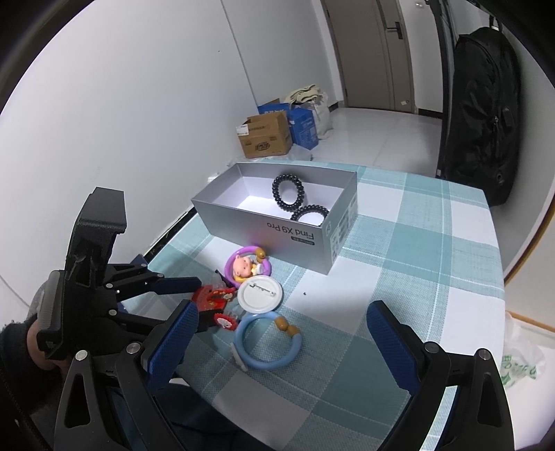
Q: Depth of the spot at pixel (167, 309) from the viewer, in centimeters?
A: Roughly 21.5 centimeters
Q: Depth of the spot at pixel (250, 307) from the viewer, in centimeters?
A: Roughly 18.5 centimeters
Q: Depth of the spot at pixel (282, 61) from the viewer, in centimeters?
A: Roughly 123.5 centimeters
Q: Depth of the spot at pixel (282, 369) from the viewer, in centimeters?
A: Roughly 14.9 centimeters
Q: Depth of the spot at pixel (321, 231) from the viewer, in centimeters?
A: Roughly 16.5 centimeters
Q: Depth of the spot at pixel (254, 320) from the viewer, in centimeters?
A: Roughly 18.7 centimeters
